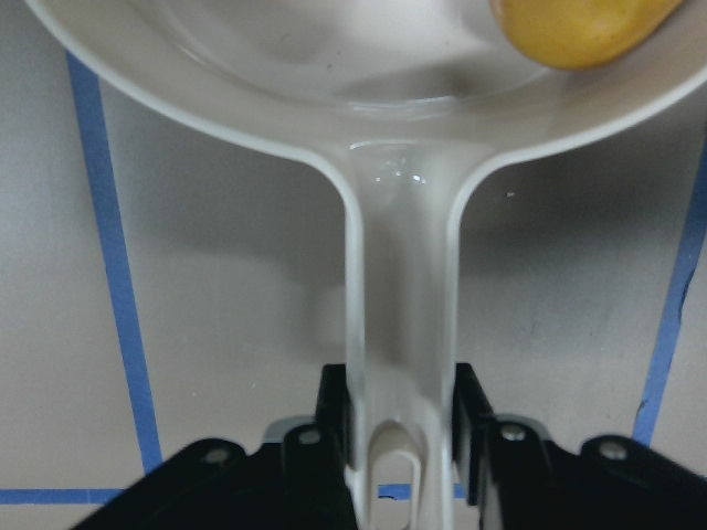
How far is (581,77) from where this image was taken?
172 millimetres

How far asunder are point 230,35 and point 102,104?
0.057m

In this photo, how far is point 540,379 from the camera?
0.237 m

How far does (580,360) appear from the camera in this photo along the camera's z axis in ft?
0.769

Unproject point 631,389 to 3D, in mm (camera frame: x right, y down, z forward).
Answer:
(126, 59, 241)

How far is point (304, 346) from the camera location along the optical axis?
0.228m

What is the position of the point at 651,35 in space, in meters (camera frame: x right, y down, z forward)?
(0.089, -0.070, 0.158)

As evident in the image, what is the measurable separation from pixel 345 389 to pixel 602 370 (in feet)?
0.502

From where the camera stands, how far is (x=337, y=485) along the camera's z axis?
0.088 metres

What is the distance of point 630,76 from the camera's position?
0.500 feet

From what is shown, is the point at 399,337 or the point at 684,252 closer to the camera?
the point at 399,337

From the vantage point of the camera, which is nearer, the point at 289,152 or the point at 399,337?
the point at 289,152

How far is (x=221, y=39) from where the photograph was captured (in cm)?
17.1

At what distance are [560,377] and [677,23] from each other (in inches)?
5.89

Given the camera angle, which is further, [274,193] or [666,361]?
[666,361]

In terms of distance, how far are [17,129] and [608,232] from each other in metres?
0.234

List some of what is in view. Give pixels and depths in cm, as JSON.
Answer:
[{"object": "dustpan handle", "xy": [400, 320], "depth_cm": 15.3}]

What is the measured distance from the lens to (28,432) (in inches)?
9.46
